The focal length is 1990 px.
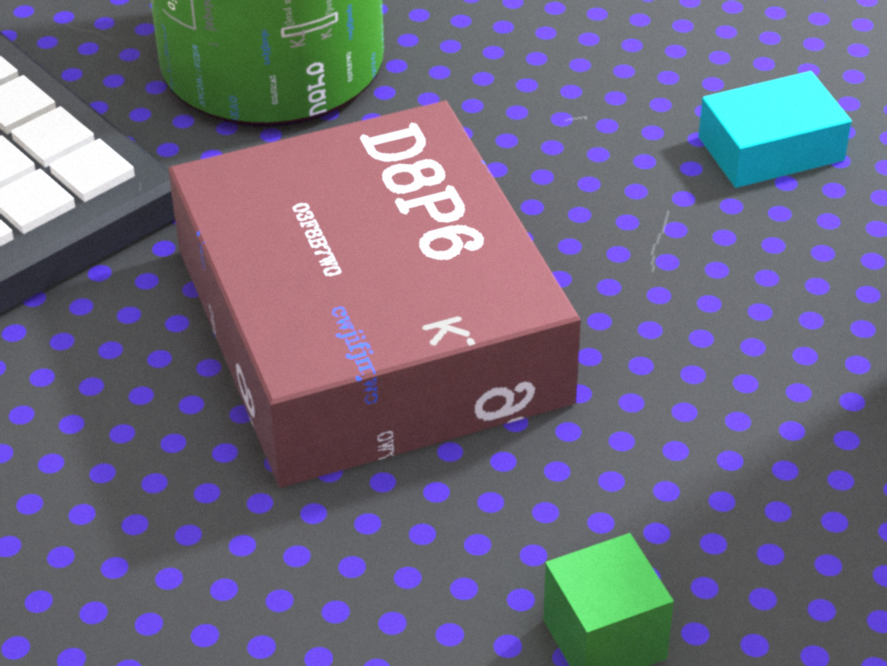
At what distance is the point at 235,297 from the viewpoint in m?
0.47

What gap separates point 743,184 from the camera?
1.795ft

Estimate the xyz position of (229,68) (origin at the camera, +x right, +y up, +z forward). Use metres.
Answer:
(-0.059, 0.073, 0.550)

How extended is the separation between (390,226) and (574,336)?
5.6 cm

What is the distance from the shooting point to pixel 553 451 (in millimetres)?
479

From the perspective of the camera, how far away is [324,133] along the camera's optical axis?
518 mm

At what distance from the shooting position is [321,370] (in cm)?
45.7

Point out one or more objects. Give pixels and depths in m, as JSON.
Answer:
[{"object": "block", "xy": [773, 129], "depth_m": 0.542}]

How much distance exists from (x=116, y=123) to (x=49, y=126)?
0.03 metres

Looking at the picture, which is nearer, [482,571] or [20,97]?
[482,571]

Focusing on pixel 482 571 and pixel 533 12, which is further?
pixel 533 12

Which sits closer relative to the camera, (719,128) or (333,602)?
(333,602)

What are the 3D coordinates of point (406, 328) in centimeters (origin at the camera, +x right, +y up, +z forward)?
(-0.9, 0.1, 46.6)

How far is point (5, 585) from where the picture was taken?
0.45m

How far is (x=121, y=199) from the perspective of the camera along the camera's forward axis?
52.5cm

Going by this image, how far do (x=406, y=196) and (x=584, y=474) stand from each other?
0.09m

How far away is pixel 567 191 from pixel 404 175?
2.39 inches

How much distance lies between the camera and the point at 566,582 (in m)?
0.42
